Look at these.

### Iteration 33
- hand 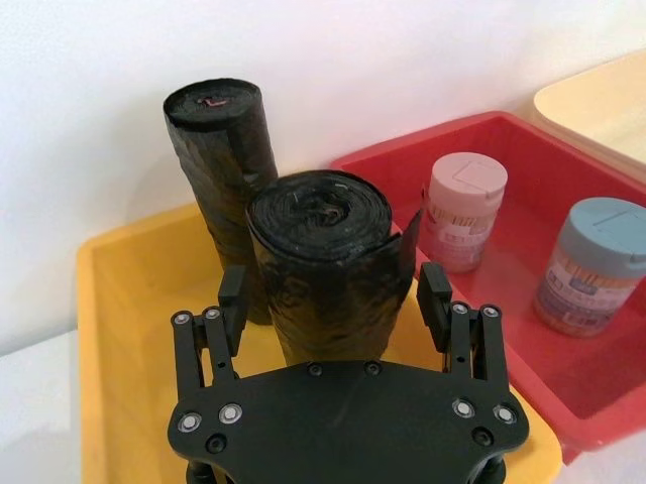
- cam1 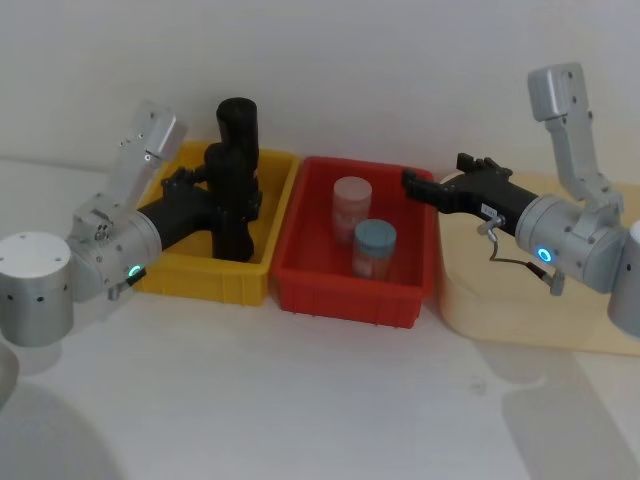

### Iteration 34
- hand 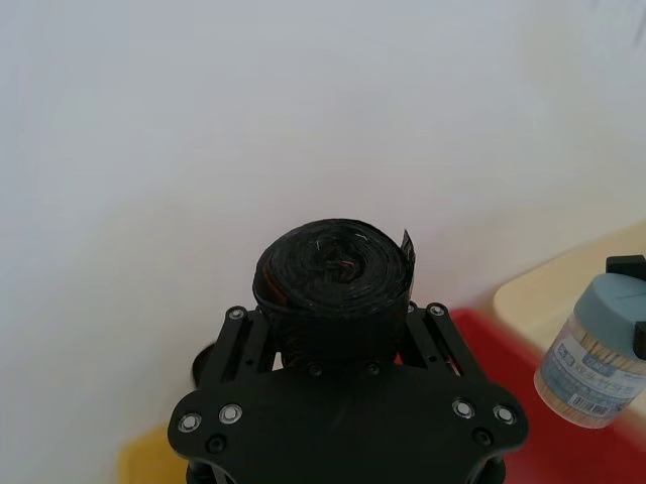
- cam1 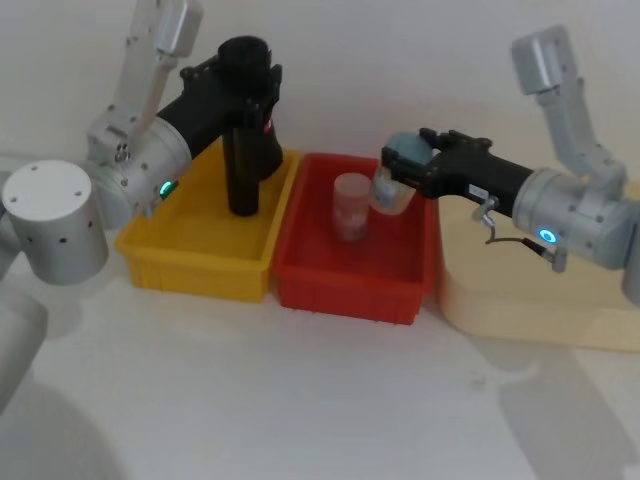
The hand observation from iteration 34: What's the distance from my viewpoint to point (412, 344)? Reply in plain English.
Maybe 14.2 centimeters.
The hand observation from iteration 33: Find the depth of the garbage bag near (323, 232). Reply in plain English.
Estimated at 12.0 centimeters.
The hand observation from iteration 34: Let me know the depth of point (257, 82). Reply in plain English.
Estimated at 26.3 centimeters.
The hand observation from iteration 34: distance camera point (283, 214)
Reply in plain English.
Roughly 30.9 centimeters from the viewpoint.
